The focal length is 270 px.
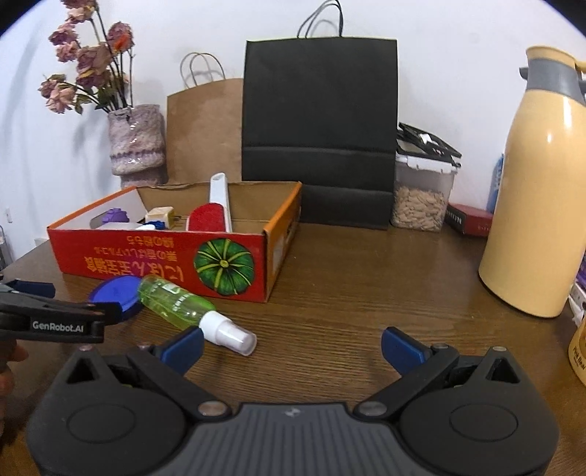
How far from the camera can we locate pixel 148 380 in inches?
2.63

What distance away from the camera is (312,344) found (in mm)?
210

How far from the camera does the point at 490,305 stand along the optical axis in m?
0.245

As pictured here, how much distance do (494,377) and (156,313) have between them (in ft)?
0.856

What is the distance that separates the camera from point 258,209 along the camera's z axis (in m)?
0.448

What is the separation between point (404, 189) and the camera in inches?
16.32

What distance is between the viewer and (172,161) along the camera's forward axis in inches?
20.77

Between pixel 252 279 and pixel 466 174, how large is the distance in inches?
19.89

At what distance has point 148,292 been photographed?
218 mm

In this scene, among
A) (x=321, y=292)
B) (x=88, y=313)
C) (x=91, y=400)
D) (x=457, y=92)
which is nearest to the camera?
(x=91, y=400)

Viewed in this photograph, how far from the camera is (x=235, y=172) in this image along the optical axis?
483 mm

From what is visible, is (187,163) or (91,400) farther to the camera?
(187,163)

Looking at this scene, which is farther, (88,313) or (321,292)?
(321,292)

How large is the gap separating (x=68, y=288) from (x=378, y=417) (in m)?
0.377

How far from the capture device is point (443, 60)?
0.366 metres

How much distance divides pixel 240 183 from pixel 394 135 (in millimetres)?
261

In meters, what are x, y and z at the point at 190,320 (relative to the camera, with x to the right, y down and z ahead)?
(-0.079, 0.043, 0.195)

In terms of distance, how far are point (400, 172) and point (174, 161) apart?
1.499 ft

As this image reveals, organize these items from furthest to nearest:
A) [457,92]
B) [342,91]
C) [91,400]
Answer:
[457,92] → [342,91] → [91,400]

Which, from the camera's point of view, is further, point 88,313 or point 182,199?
point 182,199

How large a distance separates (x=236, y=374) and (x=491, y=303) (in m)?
0.276

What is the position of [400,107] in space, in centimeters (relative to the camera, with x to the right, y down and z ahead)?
(20.8, -31.1, 44.1)

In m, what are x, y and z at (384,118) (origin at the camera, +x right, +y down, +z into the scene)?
(0.139, -0.225, 0.359)
